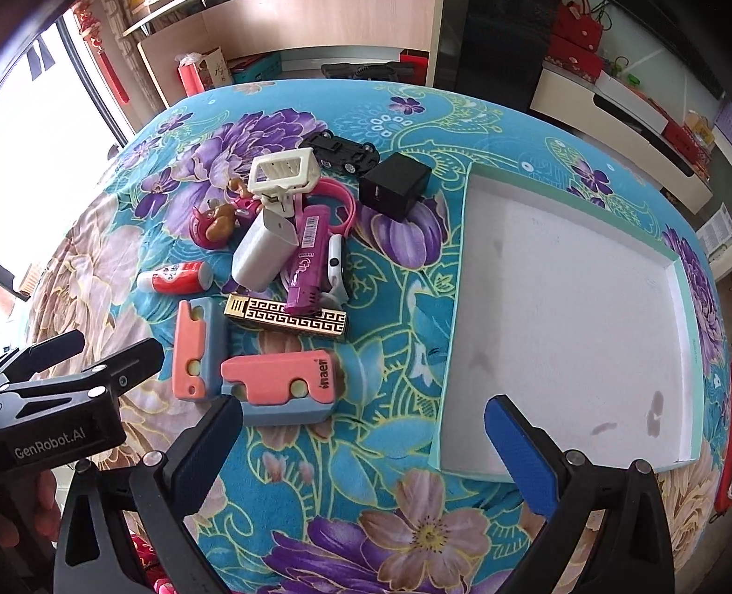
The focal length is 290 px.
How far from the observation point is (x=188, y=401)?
153mm

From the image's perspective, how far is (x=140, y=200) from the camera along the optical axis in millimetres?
247

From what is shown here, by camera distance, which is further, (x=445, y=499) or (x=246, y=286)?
(x=246, y=286)

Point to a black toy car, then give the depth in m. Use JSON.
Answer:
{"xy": [343, 151], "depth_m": 0.231}

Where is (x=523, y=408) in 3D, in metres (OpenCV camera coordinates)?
(0.103, 0.071, 0.155)

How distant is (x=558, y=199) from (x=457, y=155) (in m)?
0.11

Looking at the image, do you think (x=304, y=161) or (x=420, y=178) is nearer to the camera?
(x=304, y=161)

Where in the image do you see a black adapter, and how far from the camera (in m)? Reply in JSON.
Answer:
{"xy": [394, 185], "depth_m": 0.205}

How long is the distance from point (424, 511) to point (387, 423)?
62mm

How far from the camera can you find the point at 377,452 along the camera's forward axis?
149mm

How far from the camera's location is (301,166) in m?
0.19

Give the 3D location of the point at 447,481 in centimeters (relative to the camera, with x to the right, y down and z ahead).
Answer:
(4.9, 10.9, 14.0)

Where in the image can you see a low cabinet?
[619, 117]

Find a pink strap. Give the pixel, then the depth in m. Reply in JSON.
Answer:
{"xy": [348, 203], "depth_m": 0.224}

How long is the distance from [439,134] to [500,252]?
156 millimetres

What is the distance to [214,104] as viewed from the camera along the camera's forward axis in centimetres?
33.6

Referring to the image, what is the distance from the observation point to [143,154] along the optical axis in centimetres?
29.3

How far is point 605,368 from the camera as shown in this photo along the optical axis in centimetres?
16.0

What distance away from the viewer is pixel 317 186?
228 mm

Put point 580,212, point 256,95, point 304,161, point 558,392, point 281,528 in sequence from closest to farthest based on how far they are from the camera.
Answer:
point 281,528 → point 558,392 → point 304,161 → point 580,212 → point 256,95

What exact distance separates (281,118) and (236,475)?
369 mm

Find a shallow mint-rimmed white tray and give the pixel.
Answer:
(456, 293)
